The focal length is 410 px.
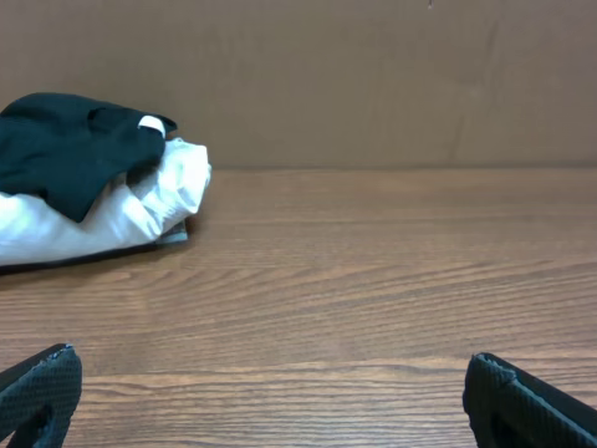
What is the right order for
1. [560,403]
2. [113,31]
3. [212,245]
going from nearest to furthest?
[560,403] < [212,245] < [113,31]

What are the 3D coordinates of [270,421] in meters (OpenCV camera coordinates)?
(-0.019, 0.129, 0.261)

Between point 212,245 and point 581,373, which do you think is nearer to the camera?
point 581,373

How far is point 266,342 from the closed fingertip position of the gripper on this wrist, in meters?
0.23

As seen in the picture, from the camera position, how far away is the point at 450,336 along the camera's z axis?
340 millimetres

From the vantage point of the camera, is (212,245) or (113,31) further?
(113,31)

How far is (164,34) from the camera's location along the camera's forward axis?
0.49 meters

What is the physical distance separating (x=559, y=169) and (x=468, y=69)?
0.26 m

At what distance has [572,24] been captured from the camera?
1.860 ft

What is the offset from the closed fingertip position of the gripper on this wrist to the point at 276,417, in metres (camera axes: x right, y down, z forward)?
(-0.008, 0.093, 0.169)

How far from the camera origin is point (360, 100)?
58.0cm

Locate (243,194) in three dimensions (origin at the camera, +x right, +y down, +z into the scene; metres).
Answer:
(-0.075, -0.039, 0.543)

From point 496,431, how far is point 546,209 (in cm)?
55.5

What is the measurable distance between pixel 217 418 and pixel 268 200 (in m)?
0.31

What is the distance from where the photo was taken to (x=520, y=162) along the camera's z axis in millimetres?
689

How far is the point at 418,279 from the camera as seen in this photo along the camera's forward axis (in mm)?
405

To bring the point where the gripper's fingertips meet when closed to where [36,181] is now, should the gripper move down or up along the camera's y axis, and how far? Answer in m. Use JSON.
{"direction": "up", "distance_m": 0.070}

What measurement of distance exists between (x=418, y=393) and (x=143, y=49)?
0.49 metres

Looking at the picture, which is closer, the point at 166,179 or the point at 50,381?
the point at 50,381

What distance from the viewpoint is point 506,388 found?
3.23 inches

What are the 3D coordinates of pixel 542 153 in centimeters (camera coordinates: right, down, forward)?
(40.2, -11.6, 68.5)

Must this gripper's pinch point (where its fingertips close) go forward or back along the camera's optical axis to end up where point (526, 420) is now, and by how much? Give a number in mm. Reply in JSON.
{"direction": "back", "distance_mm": 19}

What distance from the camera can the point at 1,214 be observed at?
0.32 metres

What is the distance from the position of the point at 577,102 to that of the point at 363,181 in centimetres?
35.8

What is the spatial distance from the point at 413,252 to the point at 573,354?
16.7 centimetres

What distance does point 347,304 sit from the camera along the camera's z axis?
0.37 m

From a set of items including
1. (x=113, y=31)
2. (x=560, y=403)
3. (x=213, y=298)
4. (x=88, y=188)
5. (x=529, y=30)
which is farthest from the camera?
(x=529, y=30)
